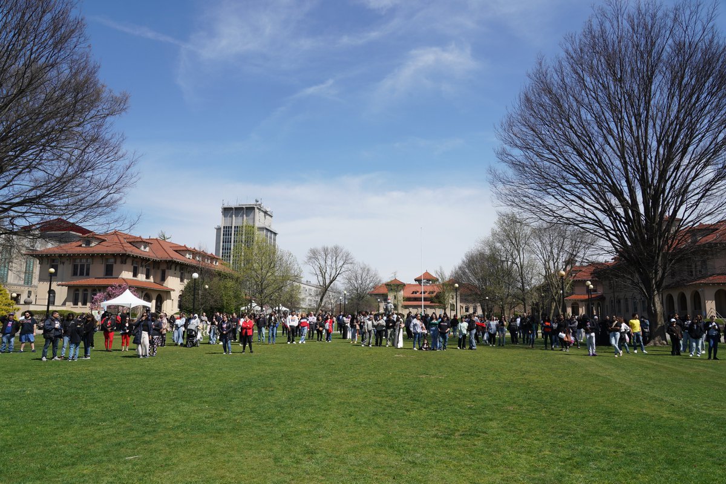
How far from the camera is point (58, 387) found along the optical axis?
11.6m

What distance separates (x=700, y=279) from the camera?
48.2m

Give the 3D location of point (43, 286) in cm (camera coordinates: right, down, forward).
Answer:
(-3748, 521, 5862)

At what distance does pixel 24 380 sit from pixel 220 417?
23.9ft

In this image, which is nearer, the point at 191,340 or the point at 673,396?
the point at 673,396

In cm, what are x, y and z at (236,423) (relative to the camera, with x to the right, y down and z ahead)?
(-209, 298, 823)

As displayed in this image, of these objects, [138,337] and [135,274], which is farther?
[135,274]

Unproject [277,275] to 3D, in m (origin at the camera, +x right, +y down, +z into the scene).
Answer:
(-10.26, 4.05, 60.34)

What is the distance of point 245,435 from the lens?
7.46 metres

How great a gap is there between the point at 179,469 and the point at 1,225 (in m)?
20.6

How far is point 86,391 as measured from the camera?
11.1 metres

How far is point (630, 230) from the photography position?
2767cm

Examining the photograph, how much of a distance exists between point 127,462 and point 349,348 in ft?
63.5

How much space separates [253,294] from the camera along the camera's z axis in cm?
5753

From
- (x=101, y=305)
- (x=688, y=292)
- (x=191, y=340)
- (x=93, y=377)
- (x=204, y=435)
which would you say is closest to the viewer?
(x=204, y=435)

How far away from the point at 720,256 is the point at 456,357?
42843 millimetres

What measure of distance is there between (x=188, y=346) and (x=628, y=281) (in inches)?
1463

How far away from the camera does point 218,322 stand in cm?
2602

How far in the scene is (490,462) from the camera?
636cm

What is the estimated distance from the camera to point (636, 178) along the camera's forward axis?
87.4 feet

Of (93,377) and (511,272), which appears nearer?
(93,377)

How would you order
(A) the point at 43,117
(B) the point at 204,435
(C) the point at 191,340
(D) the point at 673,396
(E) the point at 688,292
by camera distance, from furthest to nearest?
(E) the point at 688,292 → (C) the point at 191,340 → (A) the point at 43,117 → (D) the point at 673,396 → (B) the point at 204,435

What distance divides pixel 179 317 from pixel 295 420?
862 inches
